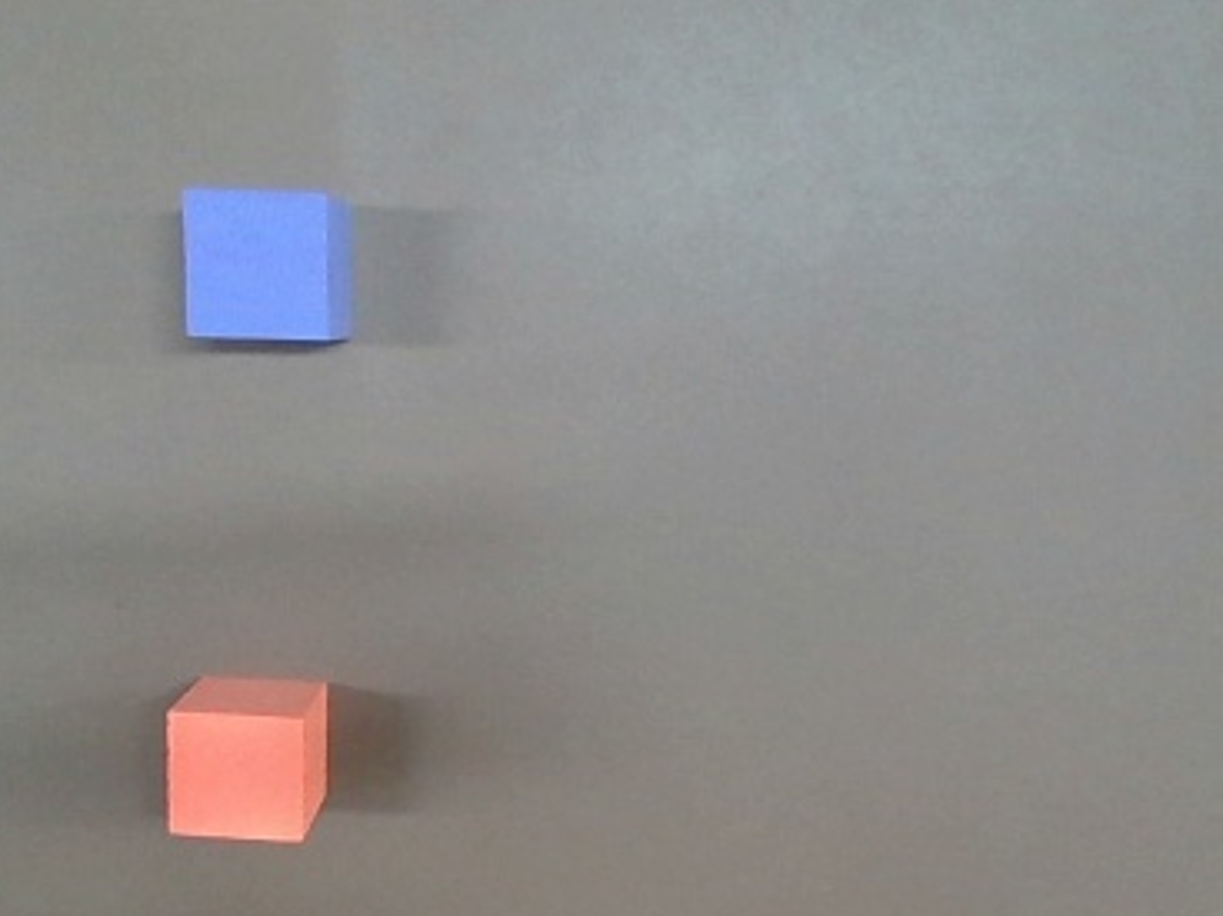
With an aperture of 5 inches, is the gripper too narrow for the orange block located at (241, 734)? Return a boolean.

false

Does the orange block located at (241, 734) need to be pushed right or left to be horizontally centred in the photo?

right

In which horizontal direction must the blue block located at (264, 248) be translated to be centred in the frame?

right

